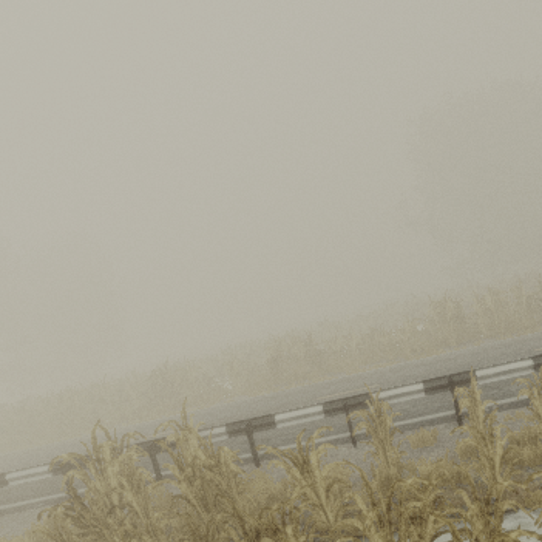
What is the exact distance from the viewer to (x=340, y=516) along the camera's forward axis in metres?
5.88

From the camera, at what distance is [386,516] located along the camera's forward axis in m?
4.67

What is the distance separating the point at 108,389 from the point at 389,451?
17.6 metres

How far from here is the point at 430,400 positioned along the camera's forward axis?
10191 mm

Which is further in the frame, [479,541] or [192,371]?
[192,371]

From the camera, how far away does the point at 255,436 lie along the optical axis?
11.0 metres

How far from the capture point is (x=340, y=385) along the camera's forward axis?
14489 millimetres

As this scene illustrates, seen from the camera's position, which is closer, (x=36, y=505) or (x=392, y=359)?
(x=36, y=505)

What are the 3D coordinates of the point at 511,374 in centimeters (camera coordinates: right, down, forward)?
(451, 197, 876)

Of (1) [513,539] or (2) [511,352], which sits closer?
(1) [513,539]

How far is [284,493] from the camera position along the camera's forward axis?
713 cm

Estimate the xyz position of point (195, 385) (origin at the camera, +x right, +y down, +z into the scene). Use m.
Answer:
(-3.18, 5.00, 20.69)

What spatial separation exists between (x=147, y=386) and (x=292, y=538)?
59.1 ft

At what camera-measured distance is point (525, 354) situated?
12074 mm

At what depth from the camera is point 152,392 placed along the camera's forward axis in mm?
21451

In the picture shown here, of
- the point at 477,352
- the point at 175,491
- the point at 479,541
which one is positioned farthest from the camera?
the point at 477,352

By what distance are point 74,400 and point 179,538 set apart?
53.8 feet

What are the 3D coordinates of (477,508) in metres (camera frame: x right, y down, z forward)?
(2.14, 2.46, 4.61)

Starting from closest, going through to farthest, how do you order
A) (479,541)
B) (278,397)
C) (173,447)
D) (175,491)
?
(479,541) → (175,491) → (173,447) → (278,397)
